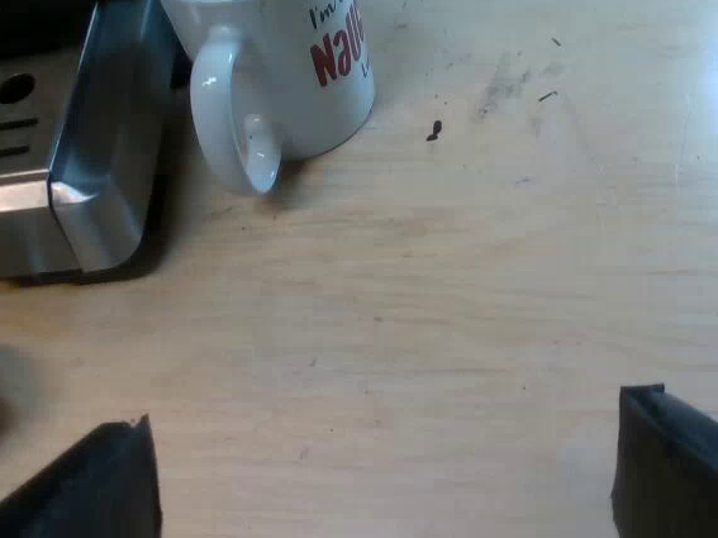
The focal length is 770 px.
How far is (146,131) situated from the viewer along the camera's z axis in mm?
361

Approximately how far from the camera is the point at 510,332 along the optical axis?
12.14 inches

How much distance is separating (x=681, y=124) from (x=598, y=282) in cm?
9.3

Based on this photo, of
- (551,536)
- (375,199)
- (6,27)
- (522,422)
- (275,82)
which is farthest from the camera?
(6,27)

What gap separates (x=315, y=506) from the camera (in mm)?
284

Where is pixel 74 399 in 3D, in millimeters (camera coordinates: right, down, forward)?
(-121, 56, 330)

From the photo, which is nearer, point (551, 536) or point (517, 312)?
point (551, 536)

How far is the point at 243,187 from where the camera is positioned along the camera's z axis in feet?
1.095

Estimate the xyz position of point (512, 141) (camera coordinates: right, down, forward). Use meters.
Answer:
(0.072, -0.060, 0.363)

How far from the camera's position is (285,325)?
33.0cm

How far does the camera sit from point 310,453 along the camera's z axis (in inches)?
11.63

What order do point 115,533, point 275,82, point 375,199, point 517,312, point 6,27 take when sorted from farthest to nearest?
1. point 6,27
2. point 375,199
3. point 275,82
4. point 517,312
5. point 115,533

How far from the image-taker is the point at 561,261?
322 millimetres

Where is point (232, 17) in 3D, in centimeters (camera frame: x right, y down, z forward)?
(-4.9, -9.8, 30.7)

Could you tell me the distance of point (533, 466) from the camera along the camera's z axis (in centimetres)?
27.7

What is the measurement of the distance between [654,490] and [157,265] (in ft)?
0.977

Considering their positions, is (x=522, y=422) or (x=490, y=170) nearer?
(x=522, y=422)

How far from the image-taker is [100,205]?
32.4cm

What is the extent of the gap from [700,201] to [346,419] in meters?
0.173

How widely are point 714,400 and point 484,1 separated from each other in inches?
9.66

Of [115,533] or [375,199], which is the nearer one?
[115,533]

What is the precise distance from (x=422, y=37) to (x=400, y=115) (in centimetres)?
5.6

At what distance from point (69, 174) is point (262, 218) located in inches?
3.41
